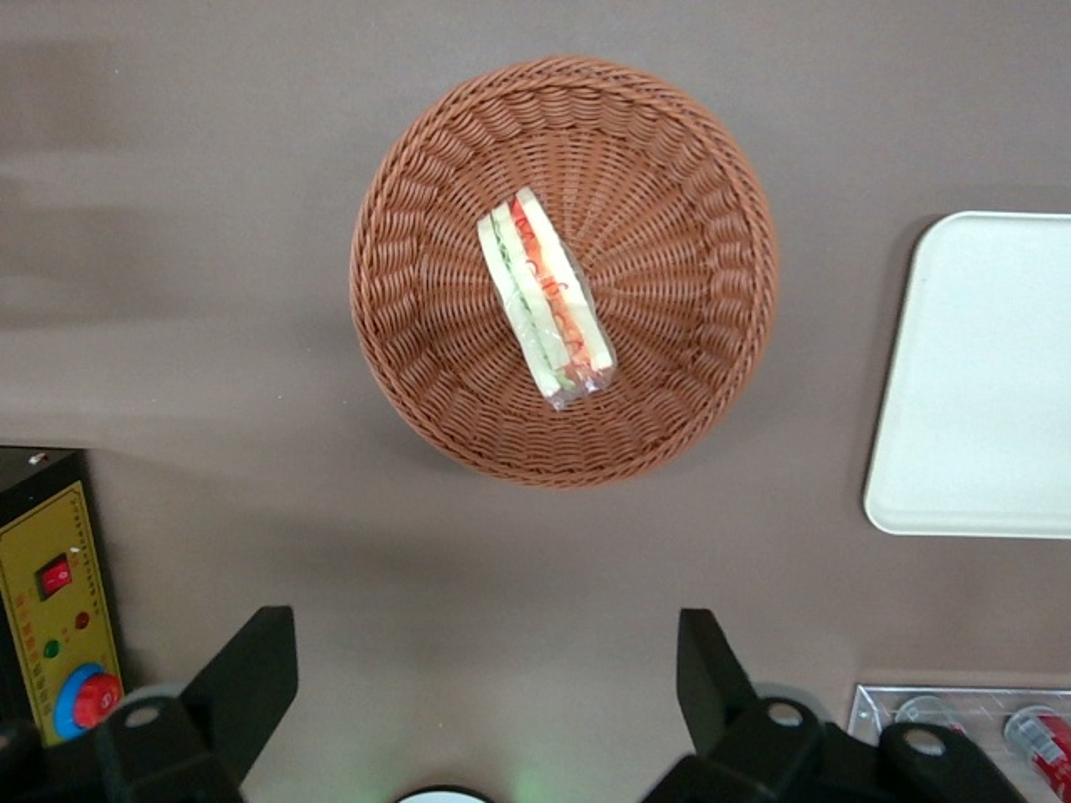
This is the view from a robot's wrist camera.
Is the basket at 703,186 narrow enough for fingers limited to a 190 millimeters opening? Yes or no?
no
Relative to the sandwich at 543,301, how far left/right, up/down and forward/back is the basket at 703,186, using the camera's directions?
right by 111 millimeters, up by 87 millimeters, forward by 42 millimeters
